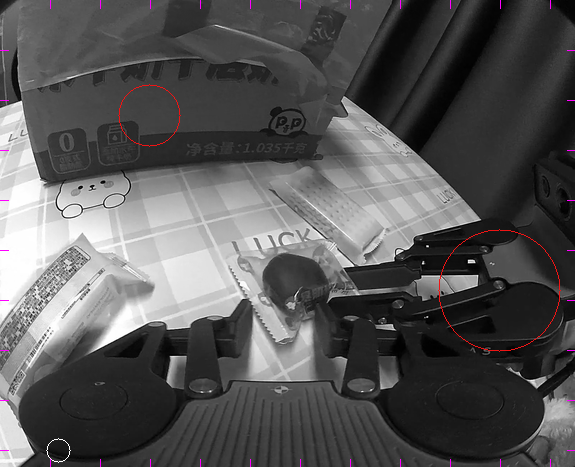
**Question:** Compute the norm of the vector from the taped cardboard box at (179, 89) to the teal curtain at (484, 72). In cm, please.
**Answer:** 59 centimetres

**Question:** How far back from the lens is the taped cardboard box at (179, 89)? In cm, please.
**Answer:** 14 centimetres

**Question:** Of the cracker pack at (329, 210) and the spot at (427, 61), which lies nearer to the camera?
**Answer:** the cracker pack at (329, 210)

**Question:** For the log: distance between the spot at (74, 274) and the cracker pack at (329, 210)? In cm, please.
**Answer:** 18 centimetres

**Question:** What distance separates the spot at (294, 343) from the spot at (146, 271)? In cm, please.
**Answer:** 10 centimetres

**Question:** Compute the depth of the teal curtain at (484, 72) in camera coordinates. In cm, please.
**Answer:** 35 centimetres

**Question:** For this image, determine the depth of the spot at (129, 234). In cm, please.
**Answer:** 15 centimetres

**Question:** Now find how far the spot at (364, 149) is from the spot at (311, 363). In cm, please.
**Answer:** 31 centimetres

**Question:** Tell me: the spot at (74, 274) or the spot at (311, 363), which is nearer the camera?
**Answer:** the spot at (74, 274)

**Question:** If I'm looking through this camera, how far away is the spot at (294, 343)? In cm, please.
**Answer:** 14 centimetres

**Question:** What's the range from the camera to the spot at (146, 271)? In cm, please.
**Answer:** 14 centimetres

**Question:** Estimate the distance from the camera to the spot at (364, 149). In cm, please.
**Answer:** 35 centimetres

